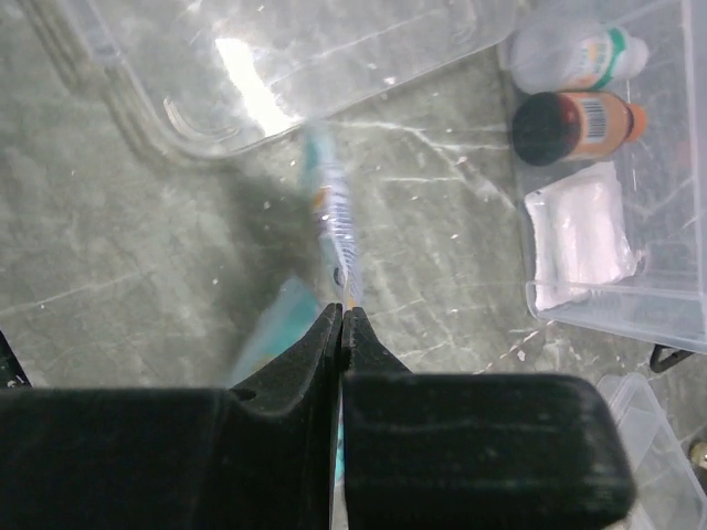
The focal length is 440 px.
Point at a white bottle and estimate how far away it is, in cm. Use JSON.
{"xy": [554, 60], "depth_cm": 26.2}
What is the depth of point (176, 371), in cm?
19.7
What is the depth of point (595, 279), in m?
0.312
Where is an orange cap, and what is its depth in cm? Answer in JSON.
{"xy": [639, 113], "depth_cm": 30.6}
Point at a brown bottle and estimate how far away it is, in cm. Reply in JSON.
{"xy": [566, 126], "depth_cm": 25.8}
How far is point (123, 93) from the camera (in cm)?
18.2
